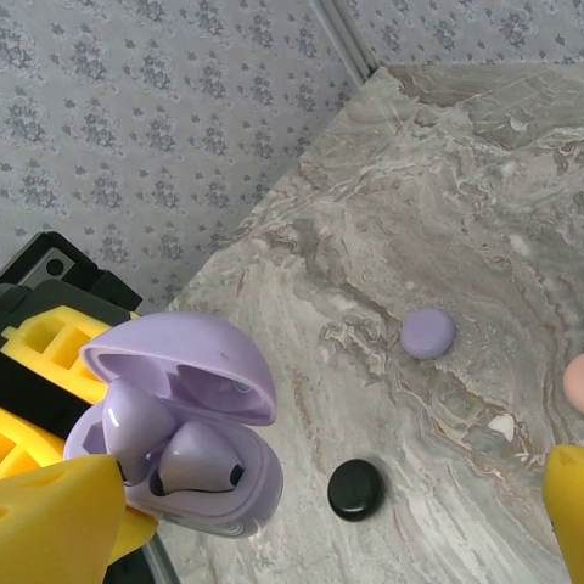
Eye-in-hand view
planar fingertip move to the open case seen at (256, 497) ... 0.7 inches left / 0.6 inches down.
